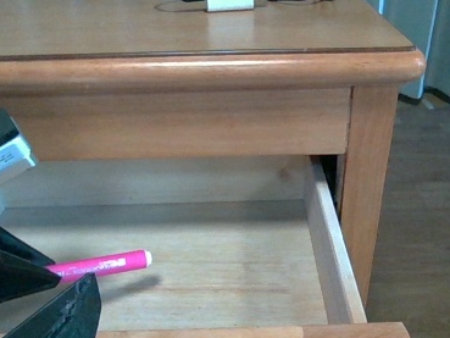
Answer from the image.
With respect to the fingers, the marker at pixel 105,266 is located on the left.
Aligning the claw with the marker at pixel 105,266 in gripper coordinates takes 4.8 inches to the left and 7.1 inches down.
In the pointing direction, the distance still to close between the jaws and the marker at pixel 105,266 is 8.5 inches.
